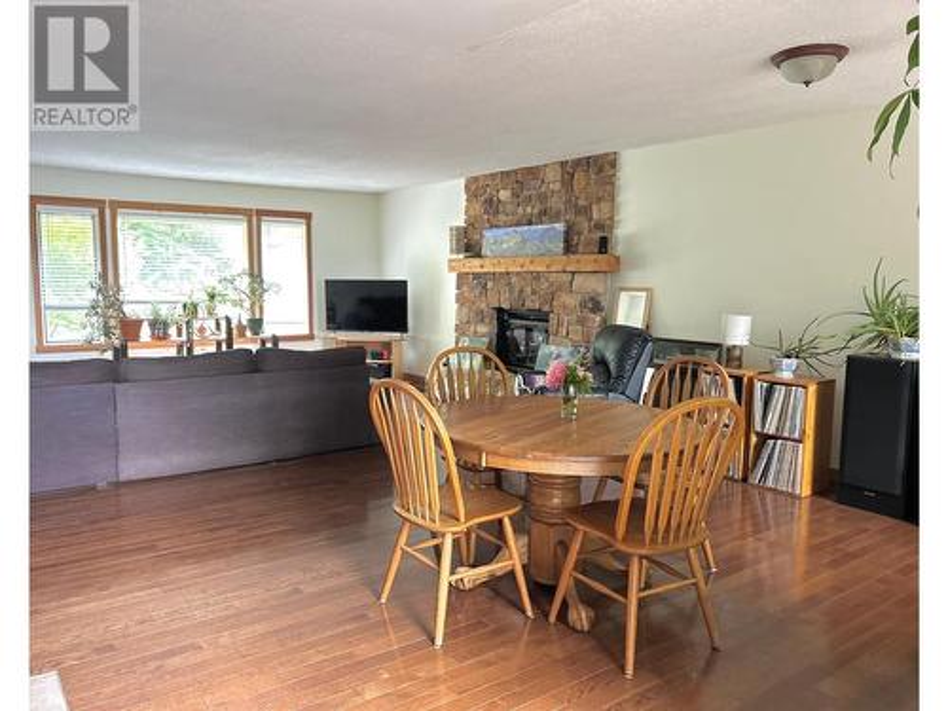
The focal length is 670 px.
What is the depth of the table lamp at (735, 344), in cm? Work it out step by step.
Endpoints: (738, 313), (736, 368)
True span ≈ 37.8 cm
Span in the image = √((738 - 736)² + (368 - 313)²) = 55 px
Depth = focal length × true span / span in the image = 670 × 37.8 / 55 = 460.5 cm
